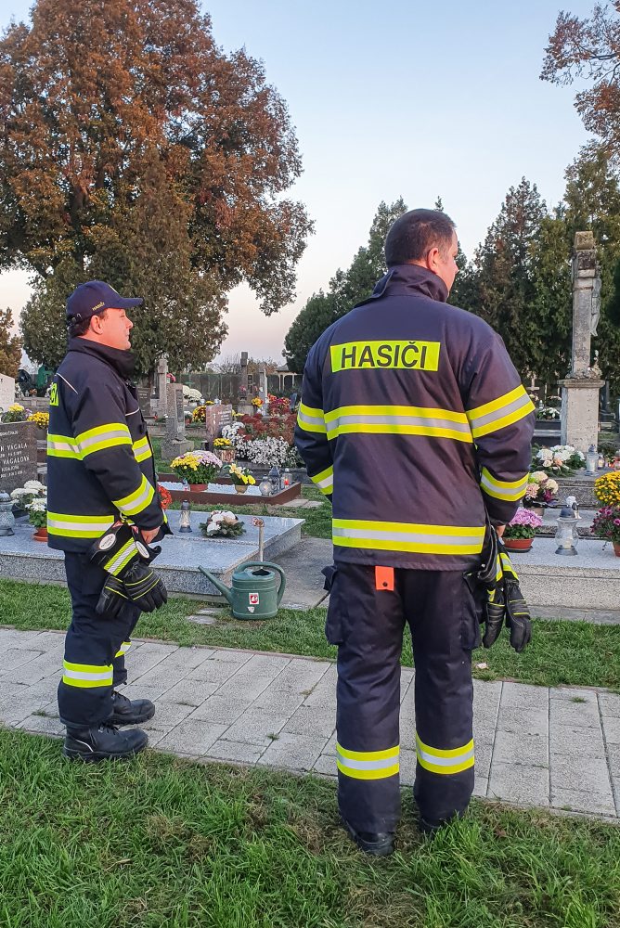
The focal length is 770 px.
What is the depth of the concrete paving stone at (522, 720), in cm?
401.6
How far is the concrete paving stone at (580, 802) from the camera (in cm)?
323.4
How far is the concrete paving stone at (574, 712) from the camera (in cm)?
410.9
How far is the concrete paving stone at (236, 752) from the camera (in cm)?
367.0
